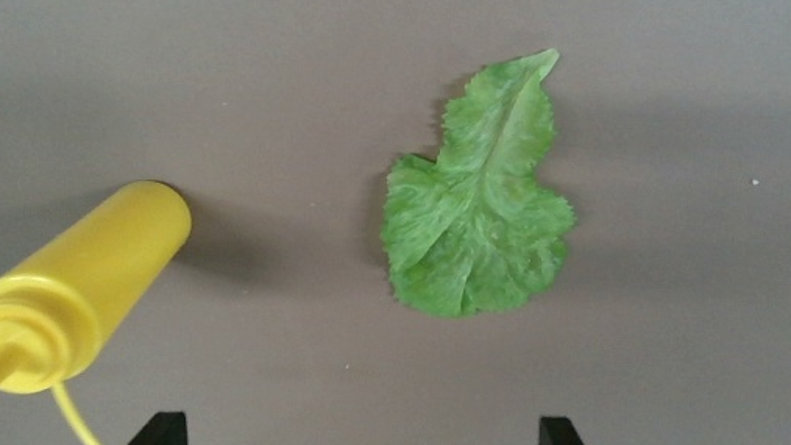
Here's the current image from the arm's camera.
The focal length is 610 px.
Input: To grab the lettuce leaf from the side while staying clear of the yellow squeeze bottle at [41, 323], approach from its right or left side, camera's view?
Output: right
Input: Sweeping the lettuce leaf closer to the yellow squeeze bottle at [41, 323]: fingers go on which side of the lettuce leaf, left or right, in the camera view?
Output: right
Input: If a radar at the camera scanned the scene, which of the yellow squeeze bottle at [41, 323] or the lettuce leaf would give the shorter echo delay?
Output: the yellow squeeze bottle
